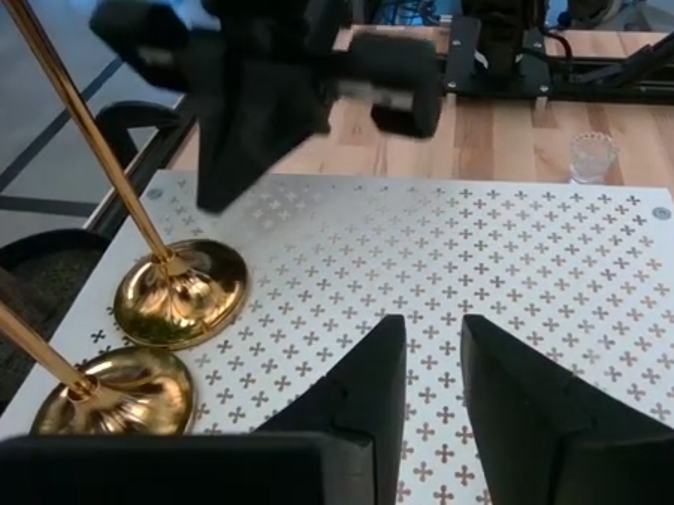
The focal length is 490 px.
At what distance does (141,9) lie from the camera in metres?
0.257

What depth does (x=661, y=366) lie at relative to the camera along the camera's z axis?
0.682 feet

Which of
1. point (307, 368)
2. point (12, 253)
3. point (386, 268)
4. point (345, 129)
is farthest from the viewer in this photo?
point (345, 129)

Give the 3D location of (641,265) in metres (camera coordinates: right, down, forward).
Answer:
(0.167, 0.007, 0.246)

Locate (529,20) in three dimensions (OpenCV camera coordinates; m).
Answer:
(0.218, -0.264, 0.526)

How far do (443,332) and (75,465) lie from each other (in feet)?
0.695

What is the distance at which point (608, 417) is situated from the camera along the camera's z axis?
2.30 inches

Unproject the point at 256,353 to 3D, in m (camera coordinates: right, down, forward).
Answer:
(-0.039, 0.050, 0.243)

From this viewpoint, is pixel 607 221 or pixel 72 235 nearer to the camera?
pixel 607 221

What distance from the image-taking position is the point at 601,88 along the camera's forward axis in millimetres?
567

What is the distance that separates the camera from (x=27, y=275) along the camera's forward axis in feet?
1.198

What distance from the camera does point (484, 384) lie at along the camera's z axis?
84mm

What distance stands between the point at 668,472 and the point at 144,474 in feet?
0.135

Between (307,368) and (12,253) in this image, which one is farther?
(12,253)

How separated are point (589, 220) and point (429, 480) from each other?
7.04 inches

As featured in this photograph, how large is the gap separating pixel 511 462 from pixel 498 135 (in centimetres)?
54.3

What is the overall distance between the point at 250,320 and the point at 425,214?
0.119 meters

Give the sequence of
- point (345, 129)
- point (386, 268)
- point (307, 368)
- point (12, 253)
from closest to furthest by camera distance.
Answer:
1. point (307, 368)
2. point (386, 268)
3. point (12, 253)
4. point (345, 129)

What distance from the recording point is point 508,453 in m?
0.073

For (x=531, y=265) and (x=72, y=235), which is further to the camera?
(x=72, y=235)

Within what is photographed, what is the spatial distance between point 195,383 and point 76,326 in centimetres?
7.3

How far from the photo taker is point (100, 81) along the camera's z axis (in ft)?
8.359

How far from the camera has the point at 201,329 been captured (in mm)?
246
